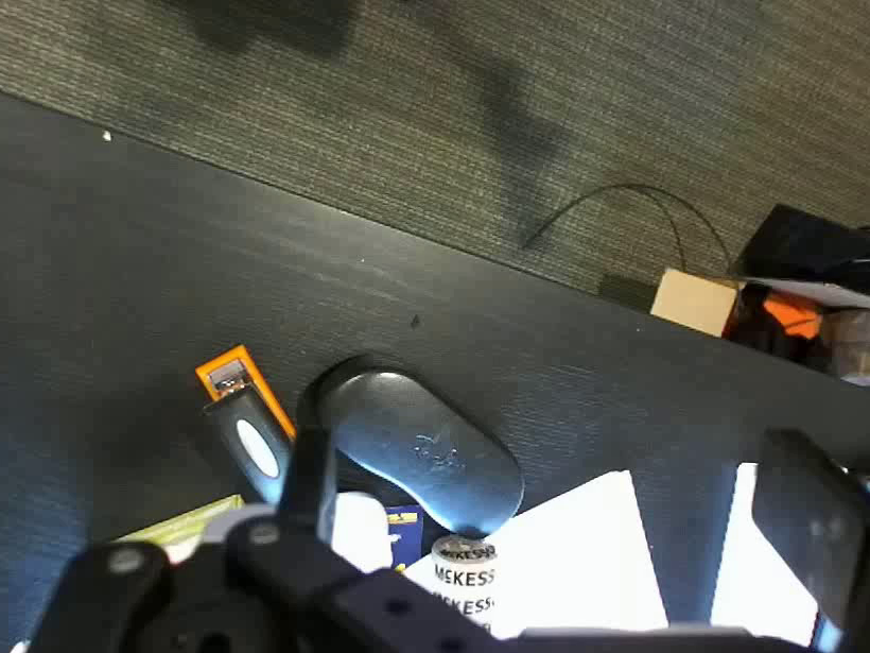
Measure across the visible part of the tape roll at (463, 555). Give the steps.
True size ≈ 4.5 cm
Edge pixels: (435, 580), (497, 582)
Size in pixels = √((497 − 435)² + (582 − 580)²) = 62 px
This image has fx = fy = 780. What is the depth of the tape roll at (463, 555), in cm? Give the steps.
Distance = focal length × true size ÷ size in pixels = 780 × 4.5 ÷ 62 = 56.6 cm
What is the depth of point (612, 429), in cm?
60.7
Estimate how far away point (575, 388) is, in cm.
58.9
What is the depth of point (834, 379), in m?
0.646
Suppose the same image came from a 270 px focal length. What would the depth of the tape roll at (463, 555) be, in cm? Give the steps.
Distance = focal length × true size ÷ size in pixels = 270 × 4.5 ÷ 62 = 19.6 cm
